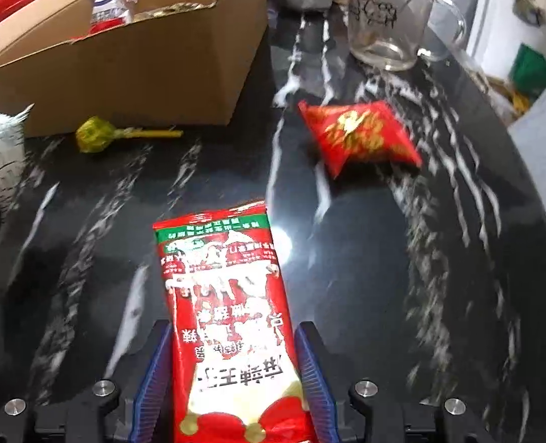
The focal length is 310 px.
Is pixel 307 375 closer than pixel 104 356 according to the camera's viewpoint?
Yes

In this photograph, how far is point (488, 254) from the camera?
15.0 cm

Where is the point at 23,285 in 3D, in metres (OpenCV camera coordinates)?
(-0.148, 0.036, 0.139)

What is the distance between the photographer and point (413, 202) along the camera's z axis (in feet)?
0.558

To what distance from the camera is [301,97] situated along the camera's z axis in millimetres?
230

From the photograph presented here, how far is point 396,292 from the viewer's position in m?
0.139

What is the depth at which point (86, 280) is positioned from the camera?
0.142 meters

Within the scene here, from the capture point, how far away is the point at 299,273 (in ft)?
0.476

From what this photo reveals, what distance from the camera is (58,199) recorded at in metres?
0.177

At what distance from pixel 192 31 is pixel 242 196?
4.03 inches

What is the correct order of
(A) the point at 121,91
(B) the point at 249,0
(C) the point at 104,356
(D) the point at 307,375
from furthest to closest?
(B) the point at 249,0 > (A) the point at 121,91 > (C) the point at 104,356 > (D) the point at 307,375

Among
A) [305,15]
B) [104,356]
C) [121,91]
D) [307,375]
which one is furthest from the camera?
[305,15]

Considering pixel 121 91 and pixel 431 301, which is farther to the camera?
pixel 121 91

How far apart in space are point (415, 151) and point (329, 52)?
15.8cm

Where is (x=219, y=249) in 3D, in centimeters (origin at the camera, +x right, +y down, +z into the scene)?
(-2.3, 1.2, 13.4)

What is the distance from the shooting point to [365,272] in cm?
14.5

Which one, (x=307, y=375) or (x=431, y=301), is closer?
(x=307, y=375)

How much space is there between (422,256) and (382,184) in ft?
0.164

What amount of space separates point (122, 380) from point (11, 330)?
0.117 m

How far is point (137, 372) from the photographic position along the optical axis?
0.253 ft

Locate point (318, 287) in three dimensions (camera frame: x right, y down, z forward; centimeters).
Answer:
(2.2, 3.0, 14.1)

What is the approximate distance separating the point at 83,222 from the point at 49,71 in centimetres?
11.8

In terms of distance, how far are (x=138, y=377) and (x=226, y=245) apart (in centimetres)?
7.1
